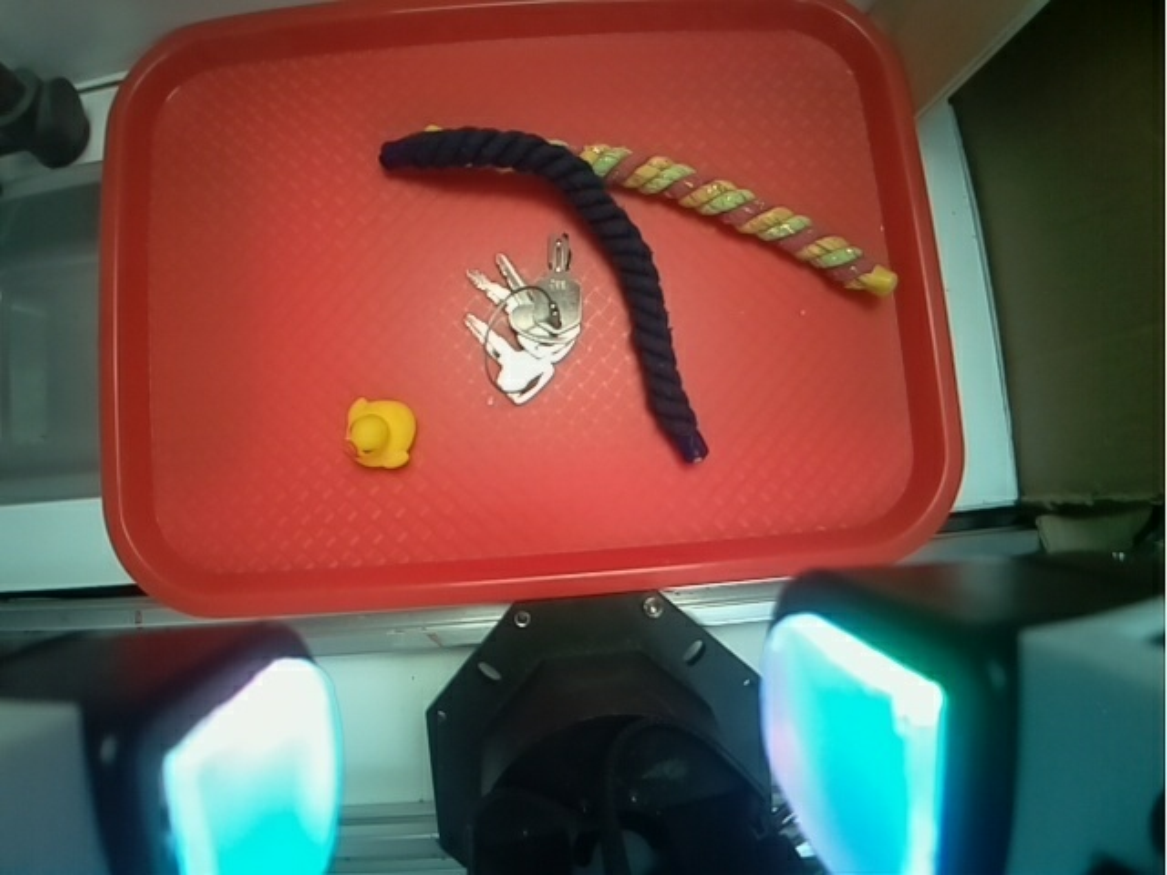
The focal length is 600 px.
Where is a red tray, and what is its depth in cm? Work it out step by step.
Position in the image: (221, 529)
Endpoints: (101, 322), (938, 268)
Apparent span = √((938 - 101)² + (322 - 268)²) = 839 px
Actual span ≈ 39.9 cm
Depth = focal length × actual span / apparent span = 600 × 39.9 / 839 = 28.5 cm
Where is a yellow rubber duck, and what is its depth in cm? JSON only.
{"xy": [380, 436], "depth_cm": 26.6}
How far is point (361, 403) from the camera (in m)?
0.270
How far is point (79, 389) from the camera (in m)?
0.283
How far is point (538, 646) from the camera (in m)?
0.268
